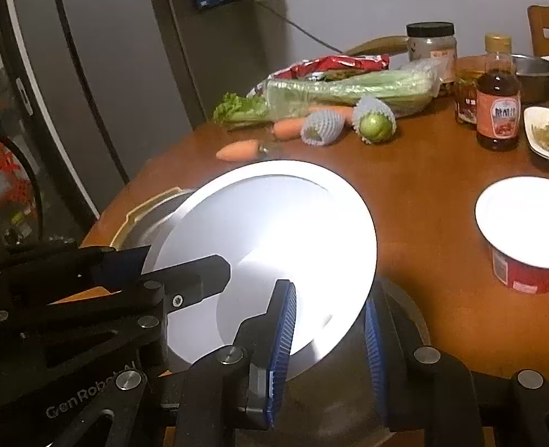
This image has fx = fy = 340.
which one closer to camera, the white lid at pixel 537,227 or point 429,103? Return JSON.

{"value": "white lid at pixel 537,227"}

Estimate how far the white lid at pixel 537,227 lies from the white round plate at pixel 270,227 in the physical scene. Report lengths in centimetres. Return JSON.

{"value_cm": 21.5}

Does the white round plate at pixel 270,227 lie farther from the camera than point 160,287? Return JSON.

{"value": true}

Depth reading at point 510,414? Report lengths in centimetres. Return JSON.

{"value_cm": 5.6}

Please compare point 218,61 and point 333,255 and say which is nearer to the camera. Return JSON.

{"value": "point 333,255"}

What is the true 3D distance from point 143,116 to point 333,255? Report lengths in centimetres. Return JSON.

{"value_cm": 114.1}

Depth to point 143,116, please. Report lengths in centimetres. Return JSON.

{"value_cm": 110.5}

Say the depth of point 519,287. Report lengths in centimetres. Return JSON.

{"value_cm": 21.0}

